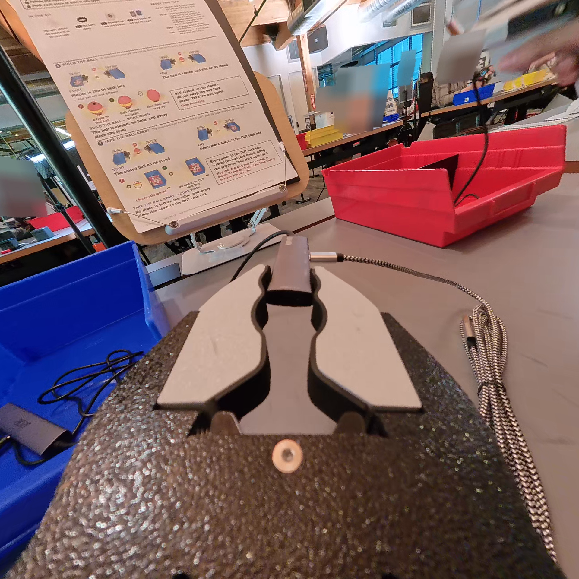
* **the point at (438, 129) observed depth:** 68.6 cm
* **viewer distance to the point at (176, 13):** 41.7 cm
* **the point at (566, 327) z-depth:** 19.0 cm
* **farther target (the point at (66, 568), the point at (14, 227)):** The point at (14, 227)
